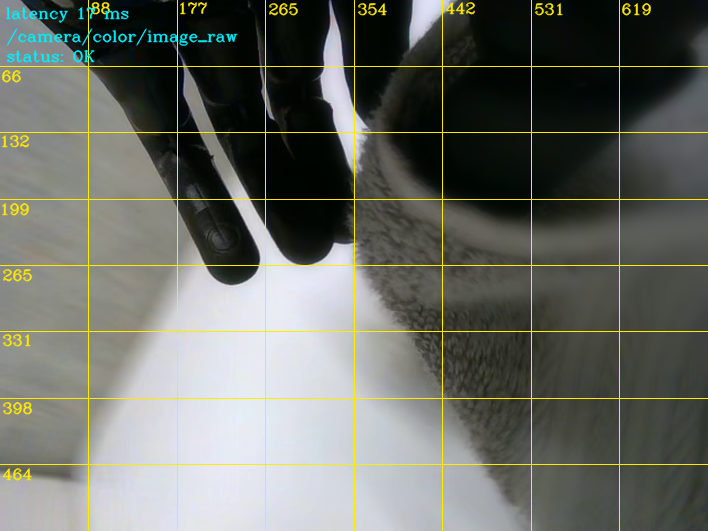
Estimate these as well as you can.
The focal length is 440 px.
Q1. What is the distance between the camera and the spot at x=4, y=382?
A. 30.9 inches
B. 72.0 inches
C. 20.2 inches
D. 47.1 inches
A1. C.

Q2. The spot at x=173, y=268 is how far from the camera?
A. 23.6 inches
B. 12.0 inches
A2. A.

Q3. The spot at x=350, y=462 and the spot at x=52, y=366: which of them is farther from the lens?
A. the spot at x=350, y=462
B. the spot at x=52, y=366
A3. B.

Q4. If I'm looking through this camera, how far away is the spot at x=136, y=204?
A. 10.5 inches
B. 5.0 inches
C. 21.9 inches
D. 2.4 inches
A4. C.

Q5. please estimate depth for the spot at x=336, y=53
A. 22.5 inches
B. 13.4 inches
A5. A.

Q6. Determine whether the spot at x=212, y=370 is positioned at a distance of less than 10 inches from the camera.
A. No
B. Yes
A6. A.

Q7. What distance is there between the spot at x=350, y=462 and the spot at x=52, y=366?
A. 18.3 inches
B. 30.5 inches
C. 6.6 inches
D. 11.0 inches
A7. A.

